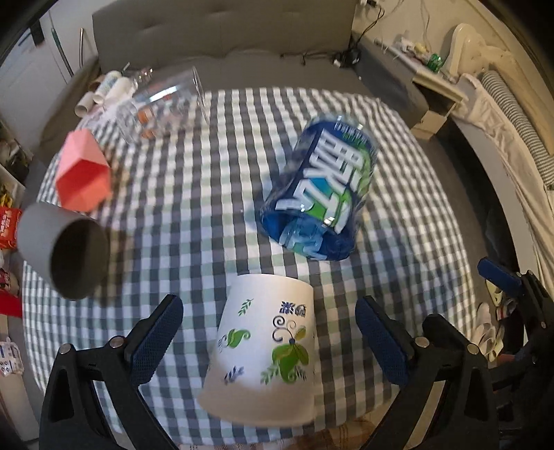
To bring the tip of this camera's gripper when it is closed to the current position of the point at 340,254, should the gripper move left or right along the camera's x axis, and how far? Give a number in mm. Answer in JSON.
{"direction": "right", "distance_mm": 51}

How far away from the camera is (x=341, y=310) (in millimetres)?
159

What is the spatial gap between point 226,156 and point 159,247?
0.359 feet

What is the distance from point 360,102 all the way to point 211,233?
286 millimetres

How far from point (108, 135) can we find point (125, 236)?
175 mm

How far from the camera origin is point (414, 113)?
1.637 ft

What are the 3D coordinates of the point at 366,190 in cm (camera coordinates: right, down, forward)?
(7.1, -3.4, 14.0)

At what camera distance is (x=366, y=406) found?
5.05 inches

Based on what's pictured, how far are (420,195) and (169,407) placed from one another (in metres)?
0.34

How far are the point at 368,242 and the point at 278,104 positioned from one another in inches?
7.88

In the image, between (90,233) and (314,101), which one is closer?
(90,233)

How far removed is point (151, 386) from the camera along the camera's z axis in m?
0.12

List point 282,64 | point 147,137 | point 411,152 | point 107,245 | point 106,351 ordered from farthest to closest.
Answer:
point 282,64, point 411,152, point 147,137, point 107,245, point 106,351

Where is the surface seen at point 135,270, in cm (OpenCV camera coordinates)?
(-11.6, 2.9, 15.7)

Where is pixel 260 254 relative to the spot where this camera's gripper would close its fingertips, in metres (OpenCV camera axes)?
(-0.007, -0.021, 0.041)

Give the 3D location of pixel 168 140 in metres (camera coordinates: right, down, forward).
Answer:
(-0.116, -0.112, 0.208)

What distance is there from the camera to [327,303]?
16.1 cm

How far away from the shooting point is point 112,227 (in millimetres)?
168

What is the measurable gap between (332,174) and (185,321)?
0.492 feet

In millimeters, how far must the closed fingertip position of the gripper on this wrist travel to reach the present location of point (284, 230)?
59

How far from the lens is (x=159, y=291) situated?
0.15m

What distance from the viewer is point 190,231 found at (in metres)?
0.17

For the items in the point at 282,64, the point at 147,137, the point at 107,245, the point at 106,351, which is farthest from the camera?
the point at 282,64

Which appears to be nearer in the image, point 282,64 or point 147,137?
point 147,137

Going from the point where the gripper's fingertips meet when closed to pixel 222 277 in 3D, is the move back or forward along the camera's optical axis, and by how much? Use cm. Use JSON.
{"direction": "forward", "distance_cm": 3.2}

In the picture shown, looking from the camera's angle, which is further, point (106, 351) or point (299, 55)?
point (299, 55)

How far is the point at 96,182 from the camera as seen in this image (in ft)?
0.53
